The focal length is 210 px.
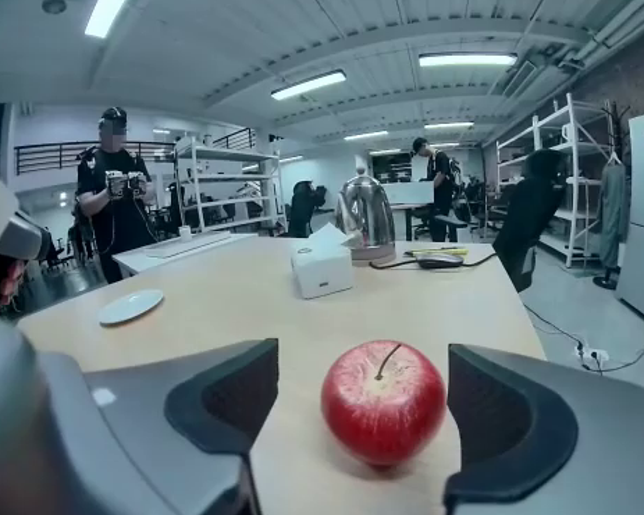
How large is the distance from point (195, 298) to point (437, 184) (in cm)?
235.6

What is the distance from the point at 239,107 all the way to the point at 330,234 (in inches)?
180.30

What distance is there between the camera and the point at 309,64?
206.9 cm

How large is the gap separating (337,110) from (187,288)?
4509mm

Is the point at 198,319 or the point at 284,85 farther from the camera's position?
the point at 284,85

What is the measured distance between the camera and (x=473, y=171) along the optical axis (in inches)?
147.73

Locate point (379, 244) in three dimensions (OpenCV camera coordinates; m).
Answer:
(0.128, -0.030, 0.462)

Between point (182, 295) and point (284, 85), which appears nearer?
point (182, 295)

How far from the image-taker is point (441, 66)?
2037 mm

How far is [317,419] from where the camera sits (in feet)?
0.50

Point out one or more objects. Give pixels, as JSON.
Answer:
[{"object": "red apple", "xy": [384, 401]}, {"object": "white plate", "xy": [131, 306]}]

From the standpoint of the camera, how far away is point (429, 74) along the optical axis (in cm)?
233.4

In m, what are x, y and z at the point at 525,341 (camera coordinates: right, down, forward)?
(0.215, 0.100, 0.157)

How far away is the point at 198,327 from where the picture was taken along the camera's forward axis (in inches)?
12.16

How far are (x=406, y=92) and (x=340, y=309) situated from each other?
172.81 inches

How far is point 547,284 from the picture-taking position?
4.347 feet

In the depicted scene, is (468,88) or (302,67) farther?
(468,88)

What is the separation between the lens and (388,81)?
2.71 m
